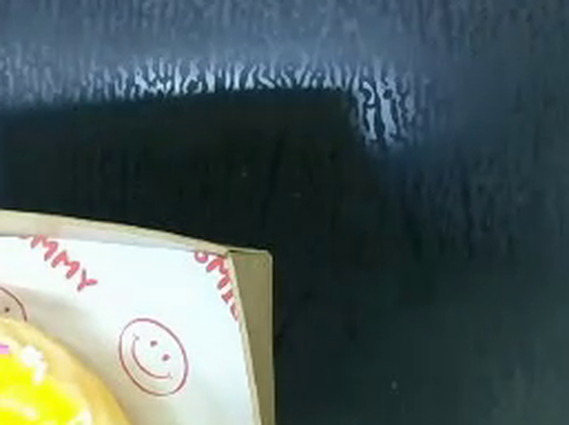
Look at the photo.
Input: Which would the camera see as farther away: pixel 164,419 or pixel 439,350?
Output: Pixel 439,350
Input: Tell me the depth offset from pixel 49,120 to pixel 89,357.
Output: -3.0 inches
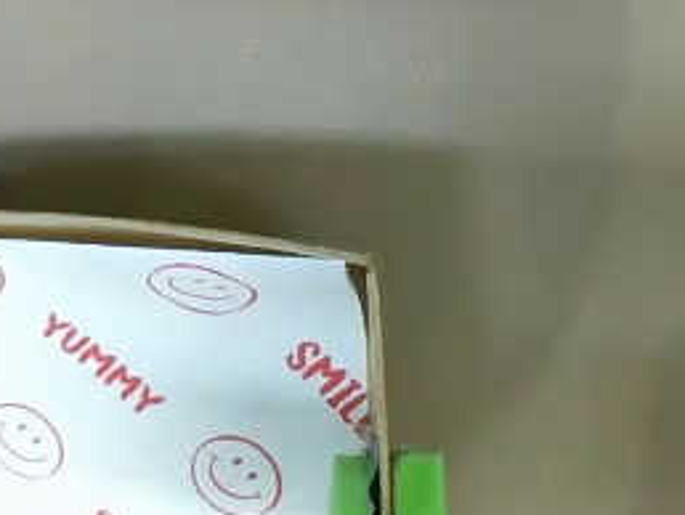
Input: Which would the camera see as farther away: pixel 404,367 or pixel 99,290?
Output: Pixel 404,367
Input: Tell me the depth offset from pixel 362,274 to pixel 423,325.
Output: 1.3 inches
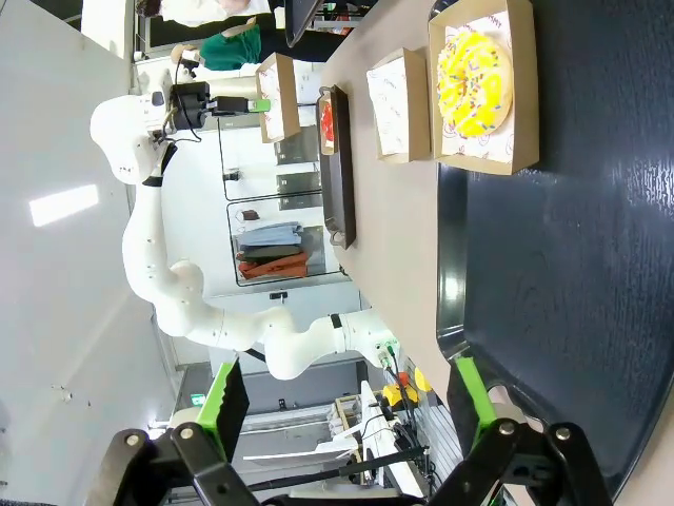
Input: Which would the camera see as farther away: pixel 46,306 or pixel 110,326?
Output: Pixel 110,326
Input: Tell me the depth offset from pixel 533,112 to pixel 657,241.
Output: -2.9 inches
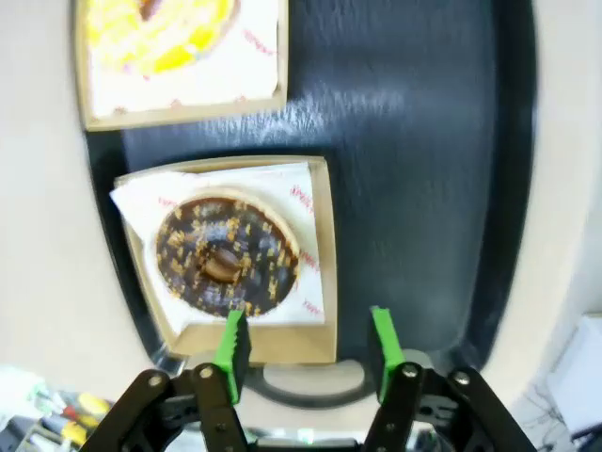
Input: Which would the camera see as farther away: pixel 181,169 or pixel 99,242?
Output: Pixel 99,242
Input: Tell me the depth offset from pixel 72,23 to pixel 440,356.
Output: 3.1 inches
